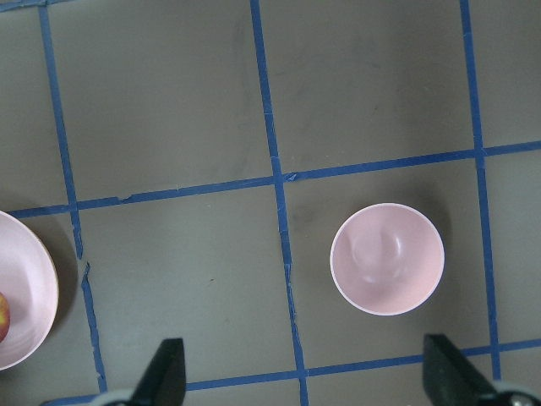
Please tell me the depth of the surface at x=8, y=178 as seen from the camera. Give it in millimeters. roughly 457 mm
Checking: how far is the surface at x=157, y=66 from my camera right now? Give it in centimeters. roughly 44.5 cm
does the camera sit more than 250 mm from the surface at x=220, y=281 yes
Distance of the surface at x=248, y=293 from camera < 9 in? no
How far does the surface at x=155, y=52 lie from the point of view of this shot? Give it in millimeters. roughly 444 mm
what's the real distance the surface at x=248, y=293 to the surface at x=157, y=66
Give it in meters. roughly 0.283 m
